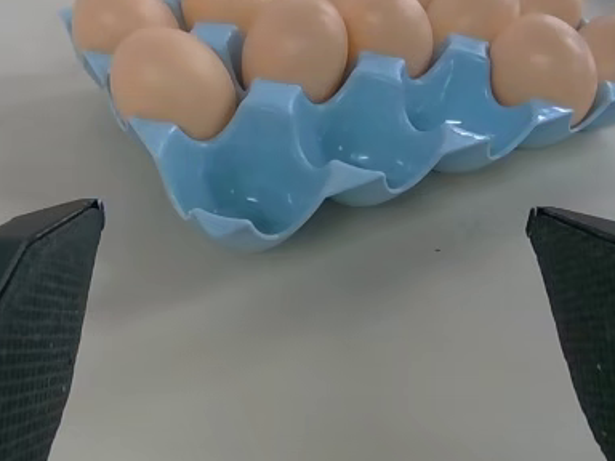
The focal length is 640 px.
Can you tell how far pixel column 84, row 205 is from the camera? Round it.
Roughly 9 centimeters.
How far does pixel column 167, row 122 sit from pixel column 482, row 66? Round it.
Roughly 13 centimeters.
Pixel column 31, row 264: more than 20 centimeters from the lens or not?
Nope.
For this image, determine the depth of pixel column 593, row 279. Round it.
Roughly 9 centimeters.
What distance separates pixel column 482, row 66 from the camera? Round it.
Roughly 25 centimeters.
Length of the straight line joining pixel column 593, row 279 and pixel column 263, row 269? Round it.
Roughly 13 centimeters.
